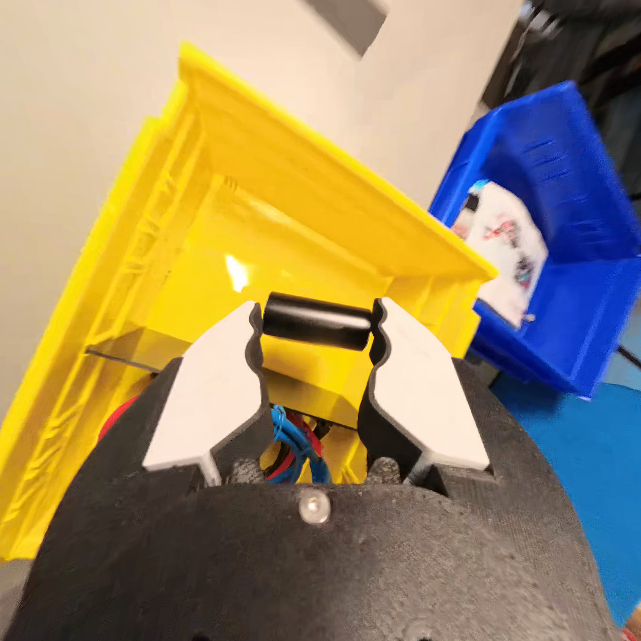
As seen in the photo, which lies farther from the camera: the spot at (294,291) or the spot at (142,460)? Looks like the spot at (294,291).
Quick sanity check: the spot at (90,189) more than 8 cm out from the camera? yes
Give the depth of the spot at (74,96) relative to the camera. I'd say 17.7 cm.
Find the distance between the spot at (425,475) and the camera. Estimated at 6.3 cm.
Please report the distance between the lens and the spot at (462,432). About 6.7 cm.
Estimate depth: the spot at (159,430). Depth: 6.7 cm.
